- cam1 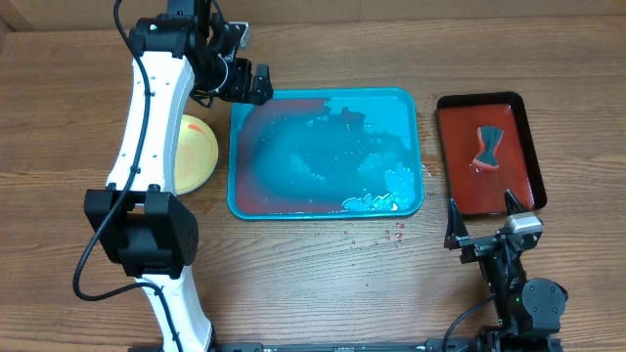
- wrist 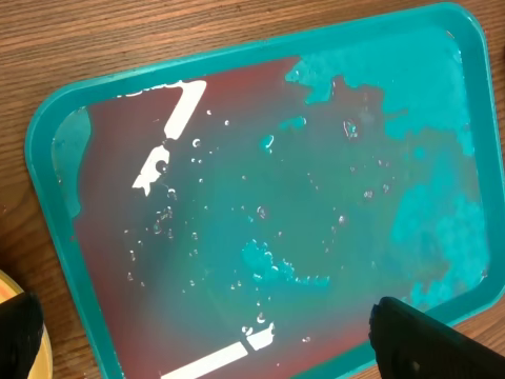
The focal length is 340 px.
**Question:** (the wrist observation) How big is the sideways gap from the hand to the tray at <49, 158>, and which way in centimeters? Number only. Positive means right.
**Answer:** -11

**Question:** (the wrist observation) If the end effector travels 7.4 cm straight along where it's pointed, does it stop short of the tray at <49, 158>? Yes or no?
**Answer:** yes

